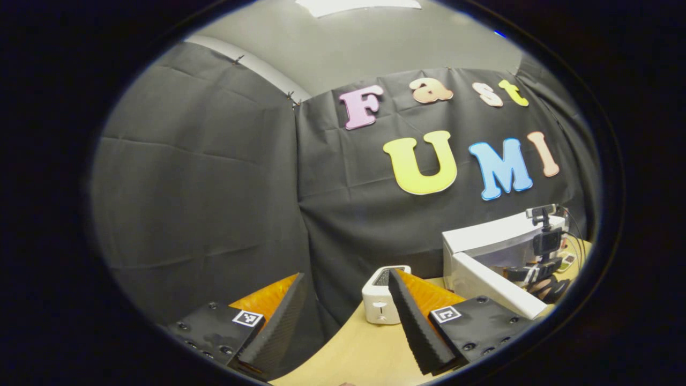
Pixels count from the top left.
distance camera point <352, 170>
roughly 87.7 centimetres
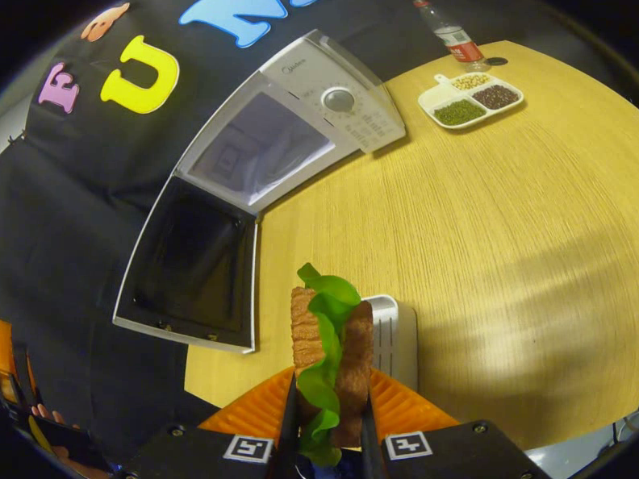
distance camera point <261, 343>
roughly 39.2 centimetres
